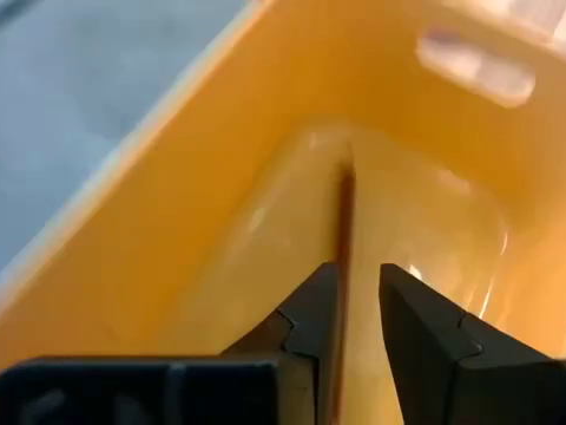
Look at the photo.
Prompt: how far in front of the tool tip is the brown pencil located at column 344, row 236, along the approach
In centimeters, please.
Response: 6.5

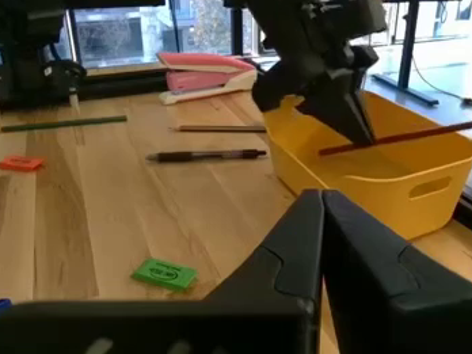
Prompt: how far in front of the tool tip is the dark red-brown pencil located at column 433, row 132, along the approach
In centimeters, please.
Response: 31.9

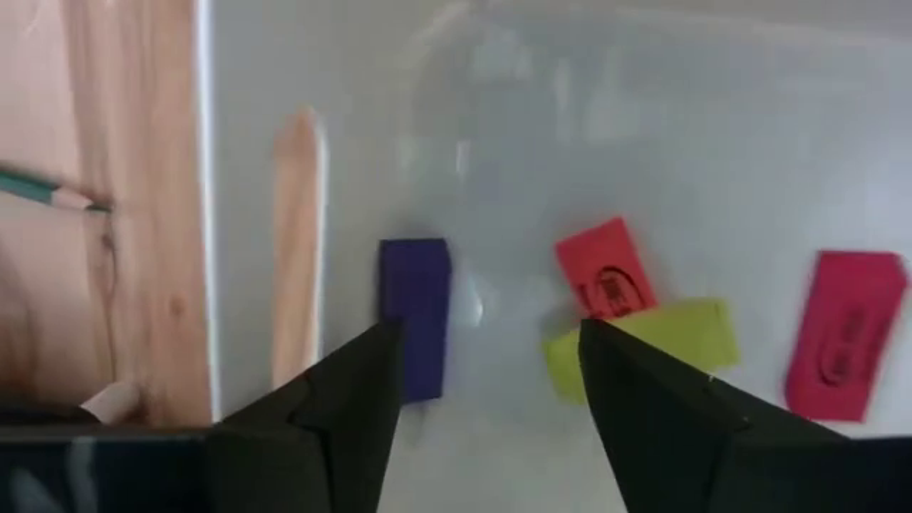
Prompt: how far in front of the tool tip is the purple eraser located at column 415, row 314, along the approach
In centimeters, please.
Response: 2.8

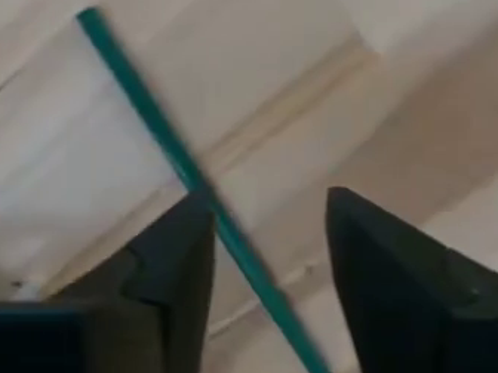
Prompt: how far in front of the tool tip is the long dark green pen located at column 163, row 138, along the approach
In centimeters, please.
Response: 5.4

